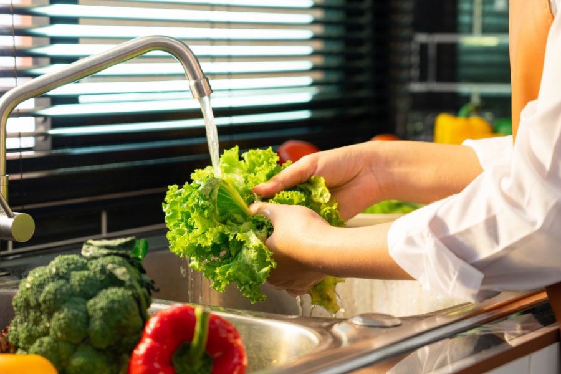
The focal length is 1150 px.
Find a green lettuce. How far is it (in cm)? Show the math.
Location: (232, 224)
Opposite edges: (163, 206), (343, 225)
Span in pixels = √((343 - 163)² + (225 - 206)²) = 181 px
Real span ≈ 21.3 cm
Distance from the camera = focal length · real span / span in pixels = 1150 · 21.3 / 181 = 135.3 cm
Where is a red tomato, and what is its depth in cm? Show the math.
Location: (295, 150)
Opposite edges: (278, 154), (316, 146)
Span in pixels = √((316 - 278)² + (154 - 146)²) = 39 px
Real span ≈ 6.1 cm
Distance from the camera = focal length · real span / span in pixels = 1150 · 6.1 / 39 = 179.9 cm
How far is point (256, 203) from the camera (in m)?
1.377
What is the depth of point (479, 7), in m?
2.636
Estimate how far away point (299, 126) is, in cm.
211.2
